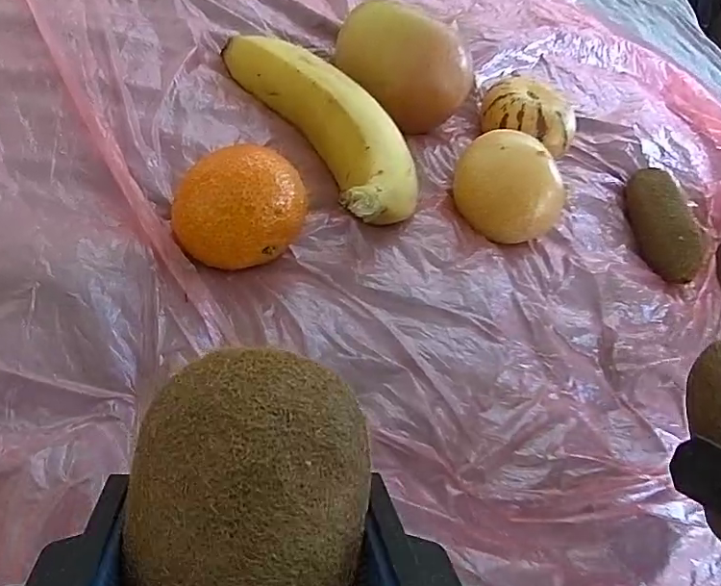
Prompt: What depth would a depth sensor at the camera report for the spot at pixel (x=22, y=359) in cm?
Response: 13.9cm.

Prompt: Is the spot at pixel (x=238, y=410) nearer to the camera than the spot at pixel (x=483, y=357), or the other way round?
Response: The spot at pixel (x=238, y=410).

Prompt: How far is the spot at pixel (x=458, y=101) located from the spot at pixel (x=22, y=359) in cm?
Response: 23.1cm.

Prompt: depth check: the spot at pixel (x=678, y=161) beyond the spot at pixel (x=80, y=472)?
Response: Yep.

